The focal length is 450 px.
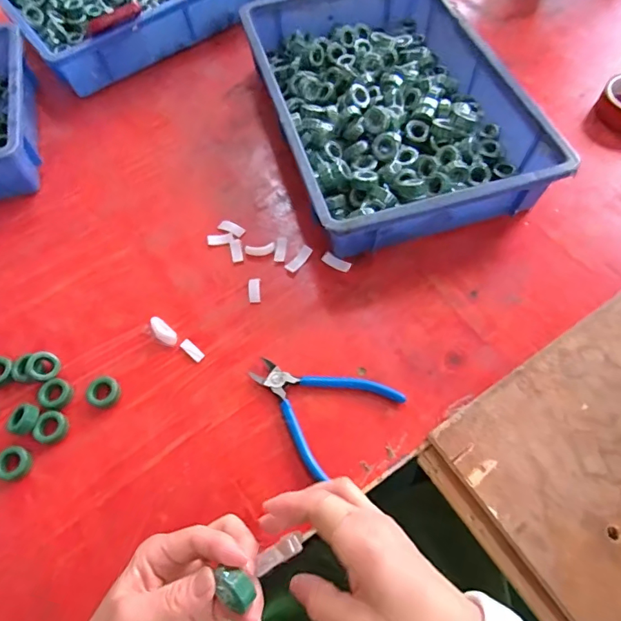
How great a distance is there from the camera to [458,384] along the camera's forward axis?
0.458m

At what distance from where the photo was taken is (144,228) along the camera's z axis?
0.565 meters

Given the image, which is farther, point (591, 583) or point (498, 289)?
point (498, 289)

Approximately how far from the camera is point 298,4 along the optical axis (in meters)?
0.673

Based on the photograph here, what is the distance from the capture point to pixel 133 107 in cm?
68.2

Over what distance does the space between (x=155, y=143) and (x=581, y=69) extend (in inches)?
24.84

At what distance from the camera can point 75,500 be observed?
1.369 ft

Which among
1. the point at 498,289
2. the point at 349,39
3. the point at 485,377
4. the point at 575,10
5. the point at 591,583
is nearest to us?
the point at 591,583

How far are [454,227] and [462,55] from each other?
0.273m

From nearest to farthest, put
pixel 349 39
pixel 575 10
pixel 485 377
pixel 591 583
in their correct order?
pixel 591 583
pixel 485 377
pixel 349 39
pixel 575 10

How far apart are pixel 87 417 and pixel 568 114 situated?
71.5cm

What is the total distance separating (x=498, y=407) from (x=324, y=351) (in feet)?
0.585

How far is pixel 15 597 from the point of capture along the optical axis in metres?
0.381

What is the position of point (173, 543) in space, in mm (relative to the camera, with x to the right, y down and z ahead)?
(-92, 157, 304)

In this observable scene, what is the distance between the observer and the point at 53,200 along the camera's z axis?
597mm

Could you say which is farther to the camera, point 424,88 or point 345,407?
point 424,88

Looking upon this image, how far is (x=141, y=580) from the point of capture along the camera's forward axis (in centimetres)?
29.9

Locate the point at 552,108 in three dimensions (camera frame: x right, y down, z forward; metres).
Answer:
(0.335, -0.279, 0.630)

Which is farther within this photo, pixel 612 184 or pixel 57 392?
pixel 612 184

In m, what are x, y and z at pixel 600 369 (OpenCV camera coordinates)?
(0.285, 0.058, 0.446)

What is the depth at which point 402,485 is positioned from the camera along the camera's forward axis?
55.9cm

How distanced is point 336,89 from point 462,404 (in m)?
0.443

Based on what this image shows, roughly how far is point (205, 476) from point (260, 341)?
14.4 cm
